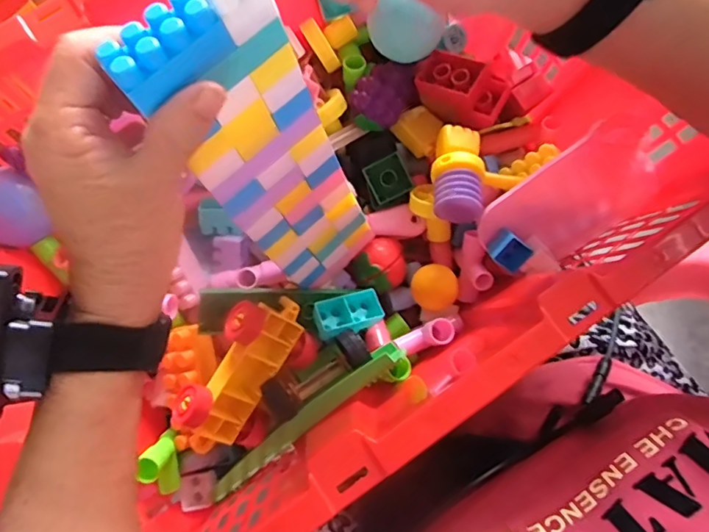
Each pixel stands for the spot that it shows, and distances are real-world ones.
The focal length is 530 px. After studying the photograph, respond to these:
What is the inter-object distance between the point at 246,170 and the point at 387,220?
17.6cm

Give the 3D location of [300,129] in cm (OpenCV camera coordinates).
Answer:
(-2.9, -7.3, 28.6)

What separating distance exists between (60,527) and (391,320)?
0.880 feet

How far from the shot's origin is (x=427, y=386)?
15.43 inches

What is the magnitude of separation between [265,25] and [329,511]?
0.236 meters

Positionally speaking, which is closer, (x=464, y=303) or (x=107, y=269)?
(x=107, y=269)

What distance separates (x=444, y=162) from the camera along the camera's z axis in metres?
0.383

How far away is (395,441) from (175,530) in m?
0.189

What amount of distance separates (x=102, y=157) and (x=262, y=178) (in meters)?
0.092

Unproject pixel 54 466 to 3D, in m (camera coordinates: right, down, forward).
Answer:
(-0.126, 0.084, 0.224)

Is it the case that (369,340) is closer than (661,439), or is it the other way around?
(661,439)

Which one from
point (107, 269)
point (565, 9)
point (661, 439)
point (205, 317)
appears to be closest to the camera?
point (107, 269)

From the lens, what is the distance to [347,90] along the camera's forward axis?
0.440 m

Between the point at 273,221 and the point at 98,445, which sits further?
the point at 273,221

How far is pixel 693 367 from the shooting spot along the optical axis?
91.7 centimetres

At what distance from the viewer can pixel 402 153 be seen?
1.458 feet

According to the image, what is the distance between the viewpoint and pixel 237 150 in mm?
264

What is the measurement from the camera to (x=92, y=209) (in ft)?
0.708

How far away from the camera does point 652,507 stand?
0.864 feet

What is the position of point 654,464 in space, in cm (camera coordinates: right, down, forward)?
(15.7, 10.4, 27.9)

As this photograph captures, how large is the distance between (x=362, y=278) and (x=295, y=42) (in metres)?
0.194

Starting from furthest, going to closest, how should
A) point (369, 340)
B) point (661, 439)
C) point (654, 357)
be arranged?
point (654, 357) > point (369, 340) > point (661, 439)

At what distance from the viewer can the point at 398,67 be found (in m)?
0.416
